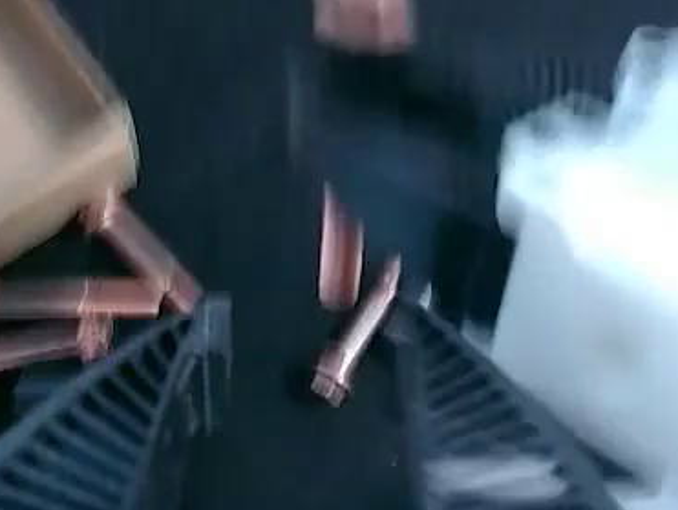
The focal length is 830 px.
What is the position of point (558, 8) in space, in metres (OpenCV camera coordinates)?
(0.108, -0.122, 0.409)

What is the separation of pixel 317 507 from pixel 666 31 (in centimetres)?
28.3

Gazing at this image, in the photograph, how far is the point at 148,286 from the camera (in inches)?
12.63

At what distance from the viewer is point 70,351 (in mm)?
308

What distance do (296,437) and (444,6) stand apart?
21.4cm

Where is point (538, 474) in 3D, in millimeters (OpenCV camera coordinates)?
(22, 24, 94)

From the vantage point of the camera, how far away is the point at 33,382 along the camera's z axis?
304 mm

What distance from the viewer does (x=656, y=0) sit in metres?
0.422

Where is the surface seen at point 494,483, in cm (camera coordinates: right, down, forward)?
(1.7, 2.4, 9.3)

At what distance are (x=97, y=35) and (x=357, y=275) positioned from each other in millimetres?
154

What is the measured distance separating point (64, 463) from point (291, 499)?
0.779 ft

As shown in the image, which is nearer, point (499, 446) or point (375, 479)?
point (499, 446)

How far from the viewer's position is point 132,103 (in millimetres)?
347

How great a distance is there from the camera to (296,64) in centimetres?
36.9

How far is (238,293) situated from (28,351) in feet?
0.269

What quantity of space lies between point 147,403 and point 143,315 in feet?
0.728

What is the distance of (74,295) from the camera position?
1.033 ft

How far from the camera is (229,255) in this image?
0.337m

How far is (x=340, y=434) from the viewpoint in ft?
1.068

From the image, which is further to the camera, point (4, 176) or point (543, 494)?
point (4, 176)

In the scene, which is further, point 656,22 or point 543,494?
point 656,22
